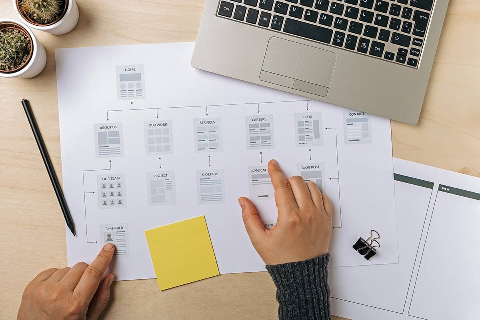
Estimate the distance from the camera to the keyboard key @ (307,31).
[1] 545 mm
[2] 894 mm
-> 1
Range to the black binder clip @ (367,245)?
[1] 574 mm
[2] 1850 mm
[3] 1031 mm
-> 1
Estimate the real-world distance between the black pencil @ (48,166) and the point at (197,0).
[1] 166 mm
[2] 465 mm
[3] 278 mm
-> 3
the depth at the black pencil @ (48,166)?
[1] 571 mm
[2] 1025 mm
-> 1
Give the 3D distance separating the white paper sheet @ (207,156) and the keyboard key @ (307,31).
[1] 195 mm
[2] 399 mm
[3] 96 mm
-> 1
